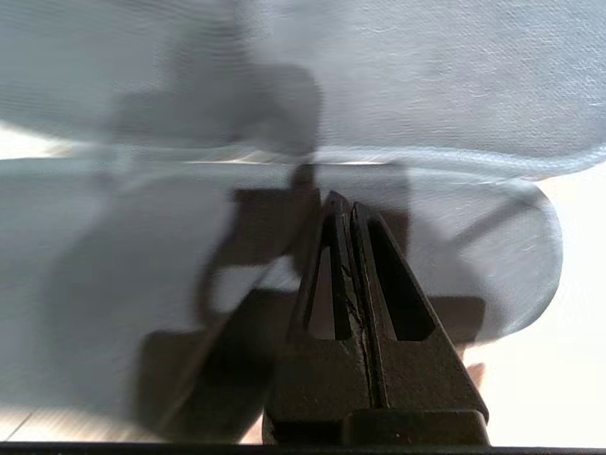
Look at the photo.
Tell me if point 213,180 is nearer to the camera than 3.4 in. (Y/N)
N
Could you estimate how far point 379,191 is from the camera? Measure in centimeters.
The depth is 15.4 cm.
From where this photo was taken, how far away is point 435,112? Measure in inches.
It's roughly 5.7 in from the lens.
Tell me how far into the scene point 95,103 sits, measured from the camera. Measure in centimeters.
Somewhere near 14.7 cm.
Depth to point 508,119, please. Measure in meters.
It's about 0.146 m away.
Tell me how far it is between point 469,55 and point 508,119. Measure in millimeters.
Around 27 mm.
